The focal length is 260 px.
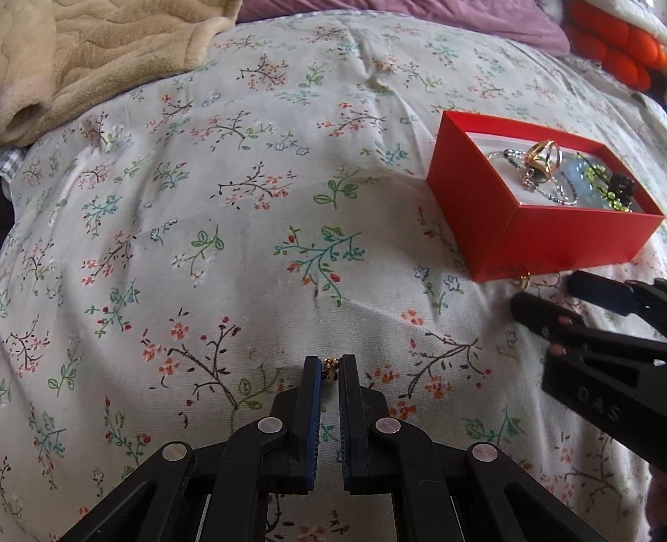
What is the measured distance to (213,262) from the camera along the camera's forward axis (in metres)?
0.165

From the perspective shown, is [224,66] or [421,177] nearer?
[421,177]

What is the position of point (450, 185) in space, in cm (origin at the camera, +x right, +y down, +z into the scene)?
(7.3, -6.0, 17.7)

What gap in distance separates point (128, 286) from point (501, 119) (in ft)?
0.895

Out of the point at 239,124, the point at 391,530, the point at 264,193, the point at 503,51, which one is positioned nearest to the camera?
the point at 391,530

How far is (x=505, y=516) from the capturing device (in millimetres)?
43

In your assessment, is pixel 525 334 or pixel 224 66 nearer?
pixel 525 334

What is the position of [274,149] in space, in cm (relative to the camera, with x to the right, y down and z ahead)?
(-4.6, -10.0, 21.6)

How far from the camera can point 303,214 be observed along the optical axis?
178 mm

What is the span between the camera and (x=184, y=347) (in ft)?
0.455

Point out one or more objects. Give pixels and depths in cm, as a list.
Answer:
- floral bedspread [250, 250]: 16.7 cm

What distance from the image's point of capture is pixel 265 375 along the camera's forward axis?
0.131 meters

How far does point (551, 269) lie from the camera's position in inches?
6.31

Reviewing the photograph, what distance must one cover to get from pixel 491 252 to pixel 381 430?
0.358ft

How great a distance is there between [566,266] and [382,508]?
179mm

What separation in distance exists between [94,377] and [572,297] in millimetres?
298

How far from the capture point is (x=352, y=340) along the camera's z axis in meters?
0.138

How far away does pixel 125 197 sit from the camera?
22.2 centimetres
